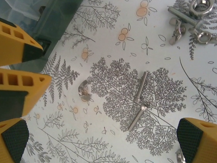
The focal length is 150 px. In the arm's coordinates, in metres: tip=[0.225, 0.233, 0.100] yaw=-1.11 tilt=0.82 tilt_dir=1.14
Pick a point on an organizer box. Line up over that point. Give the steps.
Organizer box: at (36, 0)
Going straight down, the gripper lands at: (146, 111)
Error right in the image ≈ -0.158 m
Error up in the image ≈ 0.167 m
Image right, in the arm's axes = (cos(yaw), sin(yaw)) = (cos(-1.11), sin(-1.11)) = (0.445, -0.896)
Image up, in the arm's axes = (-sin(yaw), cos(yaw)) = (0.896, 0.445)
Move = error right × image right + error up × image up = -0.158 × (0.445, -0.896) + 0.167 × (0.896, 0.445) = (0.079, 0.216) m
Goal = tip + move = (0.225, 0.233) + (0.079, 0.216) = (0.304, 0.449) m
Distance to move = √(0.079² + 0.216²) = 0.230 m
Lined up to begin with (within 0.02 m)? 0.230 ≥ 0.02, so no
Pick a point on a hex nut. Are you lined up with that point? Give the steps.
Hex nut: at (202, 5)
Going straight down, the gripper lands at: (146, 111)
Error right in the image ≈ 0.059 m
Error up in the image ≈ 0.100 m
Image right, in the arm's axes = (cos(yaw), sin(yaw)) = (cos(-1.11), sin(-1.11)) = (0.445, -0.896)
Image up, in the arm's axes = (-sin(yaw), cos(yaw)) = (0.896, 0.445)
Move = error right × image right + error up × image up = 0.059 × (0.445, -0.896) + 0.100 × (0.896, 0.445) = (0.116, -0.008) m
Goal = tip + move = (0.225, 0.233) + (0.116, -0.008) = (0.341, 0.225) m
Distance to move = √(0.116² + (-0.008)²) = 0.116 m
Lined up (within 0.02 m)? 0.116 ≥ 0.02, so no
